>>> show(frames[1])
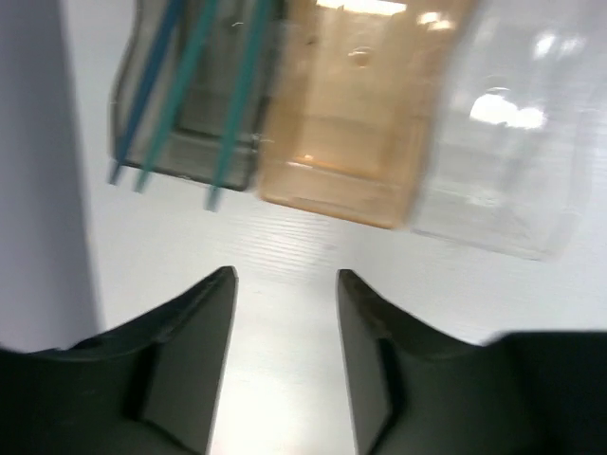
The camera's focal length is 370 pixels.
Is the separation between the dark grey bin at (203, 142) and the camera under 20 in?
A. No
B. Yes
B
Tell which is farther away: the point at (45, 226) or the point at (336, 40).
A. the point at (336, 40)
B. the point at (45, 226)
B
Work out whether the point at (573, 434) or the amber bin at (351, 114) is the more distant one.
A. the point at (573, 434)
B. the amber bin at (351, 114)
B
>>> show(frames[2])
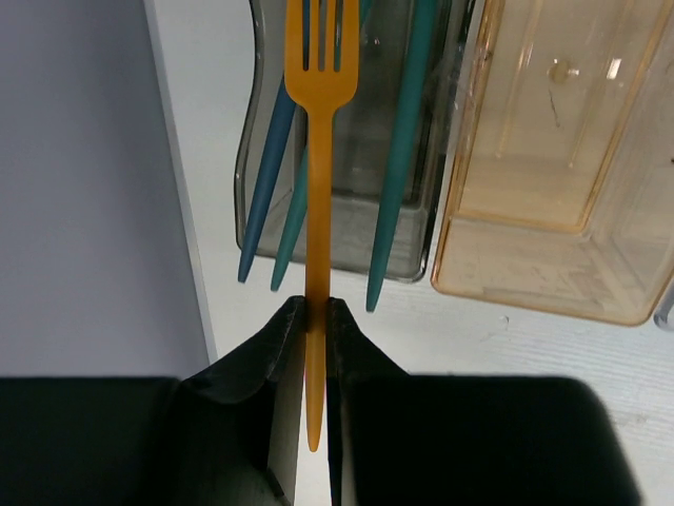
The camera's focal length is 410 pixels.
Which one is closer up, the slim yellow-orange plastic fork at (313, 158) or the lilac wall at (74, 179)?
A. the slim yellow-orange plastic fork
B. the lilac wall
A
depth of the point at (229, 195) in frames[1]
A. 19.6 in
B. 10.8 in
B
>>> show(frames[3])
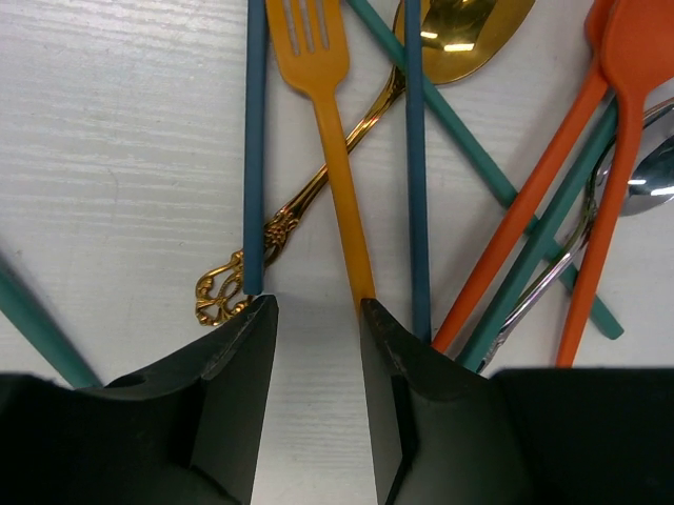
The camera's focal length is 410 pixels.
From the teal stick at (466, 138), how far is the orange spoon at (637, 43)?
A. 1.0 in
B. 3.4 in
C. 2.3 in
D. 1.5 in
C
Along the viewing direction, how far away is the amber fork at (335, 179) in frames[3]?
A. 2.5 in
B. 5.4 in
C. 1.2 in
B
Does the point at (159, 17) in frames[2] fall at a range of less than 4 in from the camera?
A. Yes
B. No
B
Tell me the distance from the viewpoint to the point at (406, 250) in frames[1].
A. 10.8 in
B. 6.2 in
A
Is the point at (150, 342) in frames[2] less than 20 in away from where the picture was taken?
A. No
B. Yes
B
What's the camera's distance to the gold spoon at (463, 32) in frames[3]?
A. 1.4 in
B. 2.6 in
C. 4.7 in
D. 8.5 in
C
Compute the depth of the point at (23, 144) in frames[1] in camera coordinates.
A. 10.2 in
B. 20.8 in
A
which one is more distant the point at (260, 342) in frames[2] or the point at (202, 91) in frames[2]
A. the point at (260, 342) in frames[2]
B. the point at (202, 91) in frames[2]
B
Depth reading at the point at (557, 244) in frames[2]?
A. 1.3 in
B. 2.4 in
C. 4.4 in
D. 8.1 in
D
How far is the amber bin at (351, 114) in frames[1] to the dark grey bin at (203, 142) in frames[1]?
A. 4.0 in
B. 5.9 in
A
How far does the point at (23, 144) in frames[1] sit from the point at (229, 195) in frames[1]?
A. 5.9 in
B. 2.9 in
A
